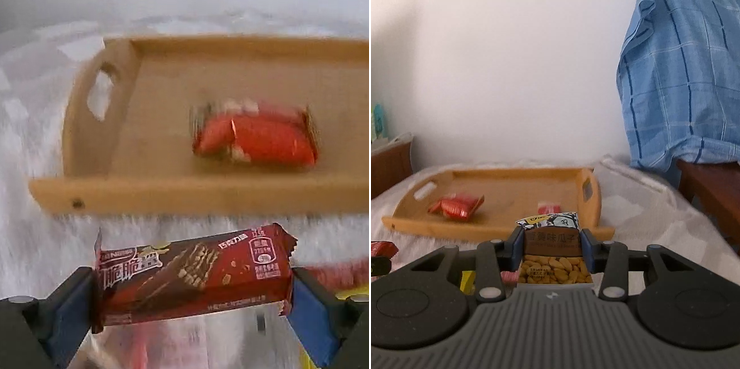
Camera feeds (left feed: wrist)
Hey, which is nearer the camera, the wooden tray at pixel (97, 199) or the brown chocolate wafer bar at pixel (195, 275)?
It looks like the brown chocolate wafer bar is nearer.
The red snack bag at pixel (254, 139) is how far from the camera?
It's roughly 29.7 cm from the lens.
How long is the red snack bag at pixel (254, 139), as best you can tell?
I'd say 8.3 cm.
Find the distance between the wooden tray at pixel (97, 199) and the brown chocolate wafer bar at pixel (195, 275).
The distance is about 15.2 cm.
